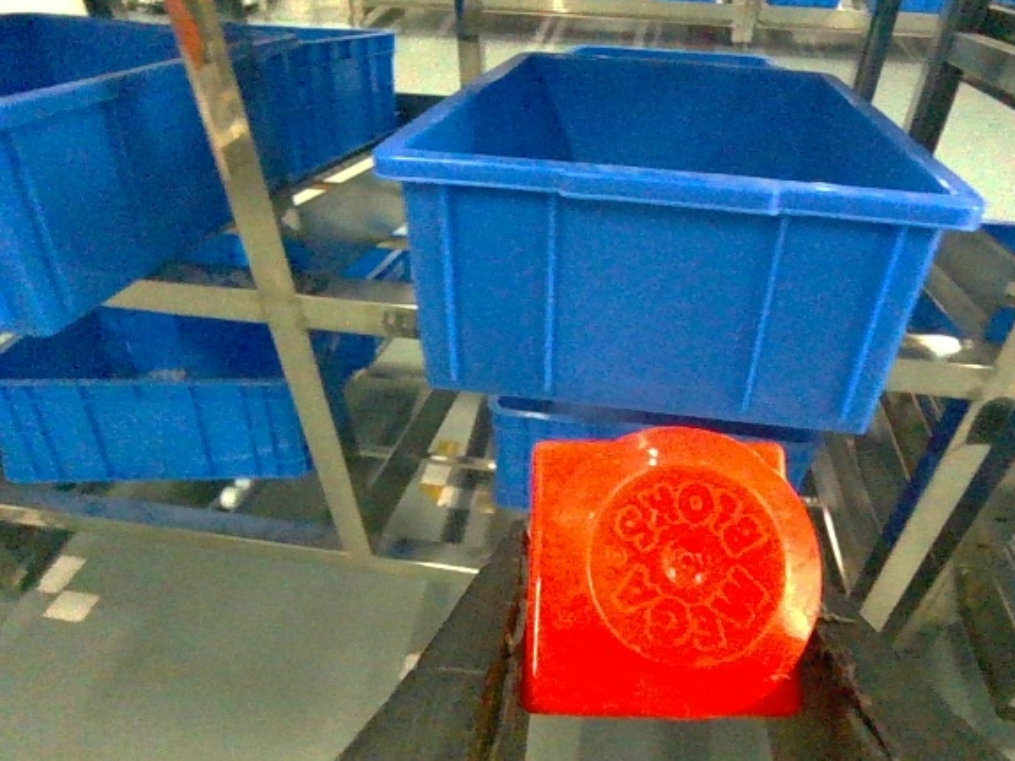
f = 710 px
object width the red block: 3.1 centimeters
the red block depth: 7.6 centimeters
